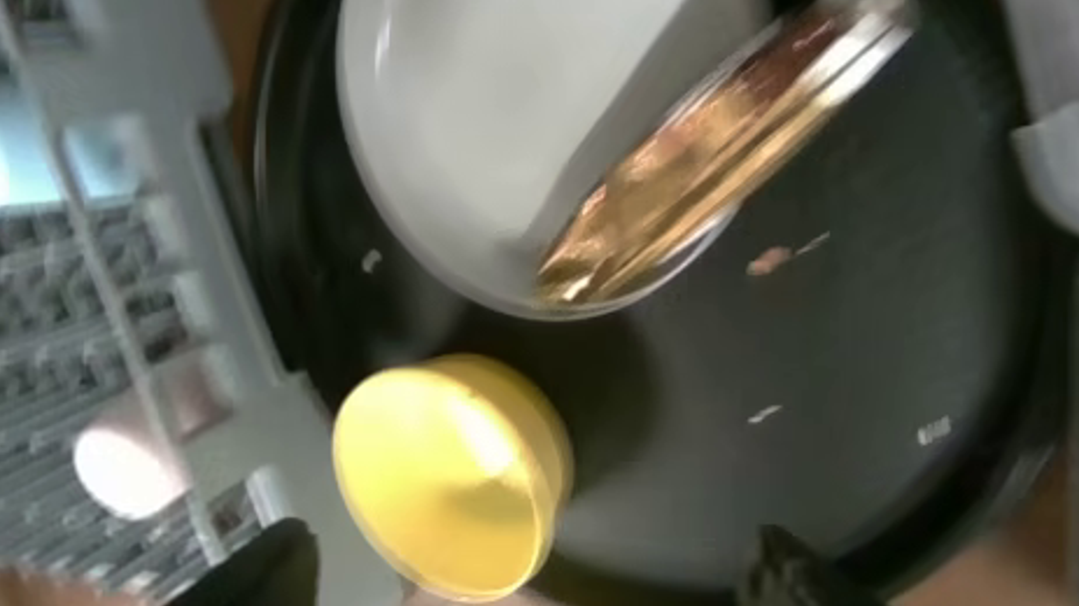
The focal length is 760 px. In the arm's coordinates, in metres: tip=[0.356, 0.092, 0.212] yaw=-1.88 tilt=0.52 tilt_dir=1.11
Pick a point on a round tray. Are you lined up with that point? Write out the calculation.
Round tray: at (798, 397)
Going straight down, the gripper lands at: (827, 201)
Gap right in the image ≈ -0.001 m
Gap up in the image ≈ -0.080 m
Image right, in the arm's axes = (cos(yaw), sin(yaw)) = (cos(-1.88), sin(-1.88)) = (-0.304, -0.953)
Image up, in the arm's axes = (-sin(yaw), cos(yaw)) = (0.953, -0.304)
Move = gap right × image right + gap up × image up = -0.001 × (-0.304, -0.953) + (-0.080) × (0.953, -0.304) = (-0.076, 0.025) m
New position = tip + move = (0.356, 0.092) + (-0.076, 0.025) = (0.280, 0.117) m
Distance to move = √((-0.076)² + 0.025²) = 0.080 m
Lined up (within 0.02 m)? 0.080 ≥ 0.02, so no
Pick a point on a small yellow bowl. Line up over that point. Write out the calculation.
Small yellow bowl: at (450, 437)
Going straight down, the gripper lands at: (827, 201)
Gap right in the image ≈ -0.165 m
Gap up in the image ≈ -0.145 m
Image right, in the arm's axes = (cos(yaw), sin(yaw)) = (cos(-1.88), sin(-1.88)) = (-0.304, -0.953)
Image up, in the arm's axes = (-sin(yaw), cos(yaw)) = (0.953, -0.304)
Move = gap right × image right + gap up × image up = -0.165 × (-0.304, -0.953) + (-0.145) × (0.953, -0.304) = (-0.088, 0.201) m
New position = tip + move = (0.356, 0.092) + (-0.088, 0.201) = (0.268, 0.293) m
Distance to move = √((-0.088)² + 0.201²) = 0.219 m
Lined up already (within 0.02 m)? 0.219 ≥ 0.02, so no
